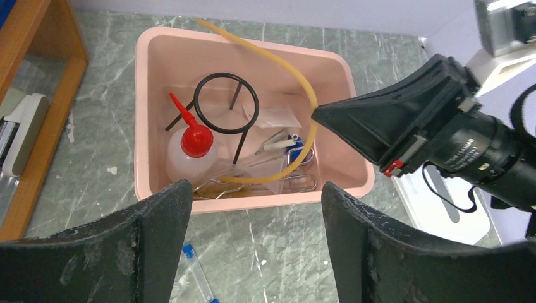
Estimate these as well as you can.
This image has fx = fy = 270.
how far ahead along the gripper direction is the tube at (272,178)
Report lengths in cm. Something like 13.1 centimeters.
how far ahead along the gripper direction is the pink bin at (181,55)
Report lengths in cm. Something like 23.4 centimeters.
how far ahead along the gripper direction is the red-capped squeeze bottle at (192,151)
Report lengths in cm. Something like 10.7 centimeters.
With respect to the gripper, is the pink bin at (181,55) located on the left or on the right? The pink bin at (181,55)? left.
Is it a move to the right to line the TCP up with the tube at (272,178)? yes
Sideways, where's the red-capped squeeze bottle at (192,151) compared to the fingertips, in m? About 0.076 meters to the left.
